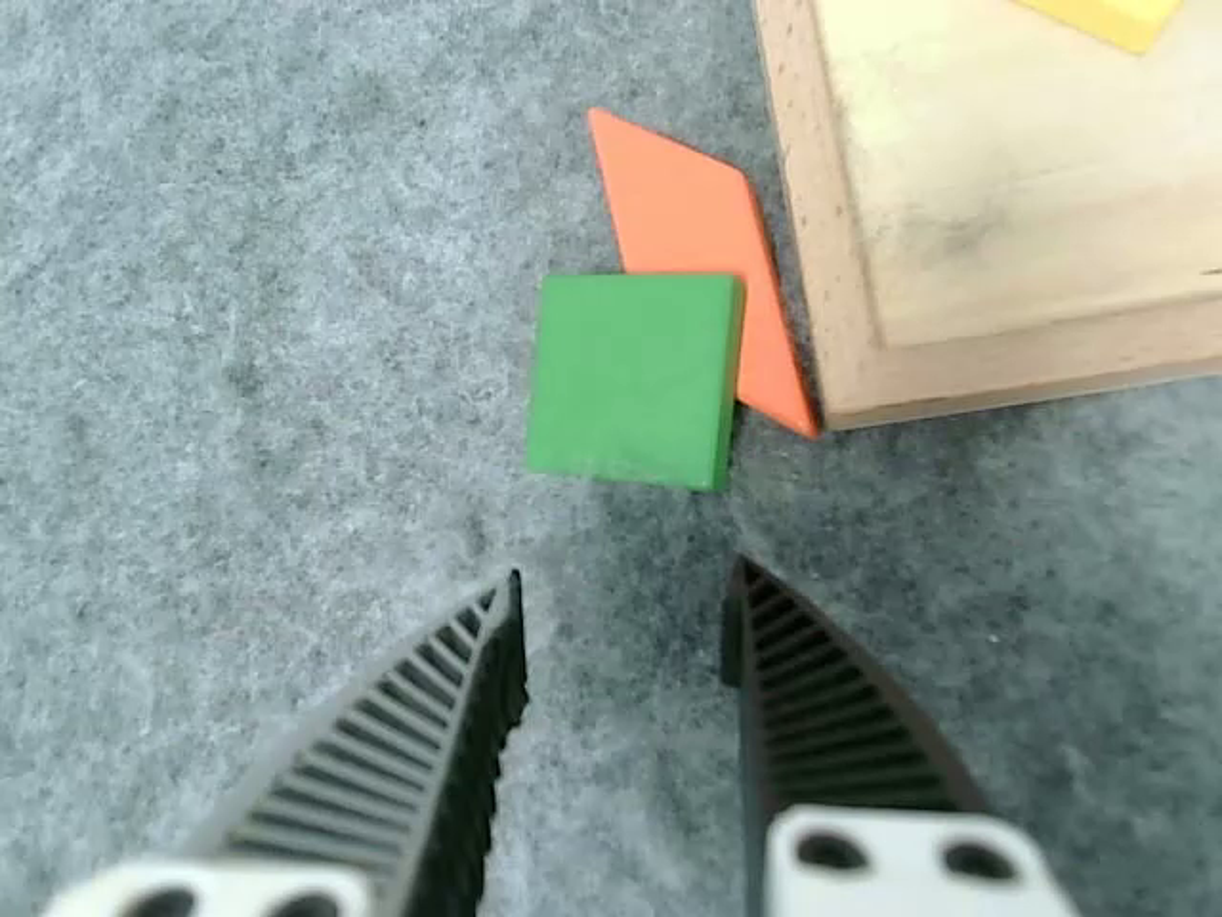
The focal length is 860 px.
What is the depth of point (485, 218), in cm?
16.9
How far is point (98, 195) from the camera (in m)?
0.191
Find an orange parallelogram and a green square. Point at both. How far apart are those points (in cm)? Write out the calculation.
Orange parallelogram: pixel (684, 211), depth ≈ 15.4 cm
Green square: pixel (638, 348), depth ≈ 14.4 cm
Difference in the image plane ≈ 2.7 cm
Depth difference = 15.4 - 14.4 = 1.0 cm
Straight-line distance = sqrt(difference in the image plane^2 + depth difference^2) = sqrt(2.7^2 + 1.0^2) = 2.9 cm
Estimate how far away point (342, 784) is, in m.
0.086
